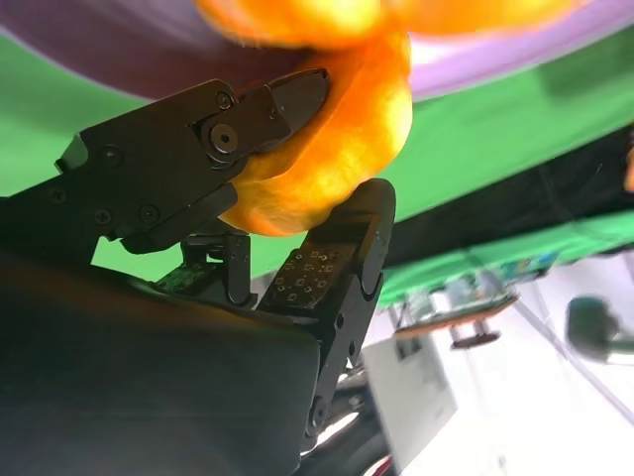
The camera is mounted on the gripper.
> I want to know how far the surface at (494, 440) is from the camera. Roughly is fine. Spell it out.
one hundred forty-five centimetres
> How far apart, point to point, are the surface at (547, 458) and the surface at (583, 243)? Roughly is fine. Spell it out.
one hundred thirteen centimetres
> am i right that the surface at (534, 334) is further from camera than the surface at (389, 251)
yep
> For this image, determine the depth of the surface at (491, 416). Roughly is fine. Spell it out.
one hundred forty-seven centimetres
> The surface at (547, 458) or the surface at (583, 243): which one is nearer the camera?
the surface at (583, 243)
